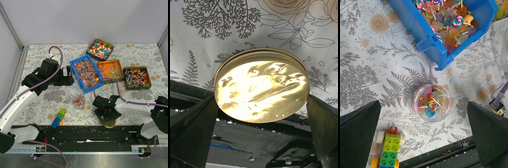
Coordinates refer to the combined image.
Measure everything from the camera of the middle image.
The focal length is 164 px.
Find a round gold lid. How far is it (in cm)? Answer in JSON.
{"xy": [261, 85], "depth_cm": 12.7}
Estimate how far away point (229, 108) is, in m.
0.14
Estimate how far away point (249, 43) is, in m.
0.12
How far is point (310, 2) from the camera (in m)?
0.10
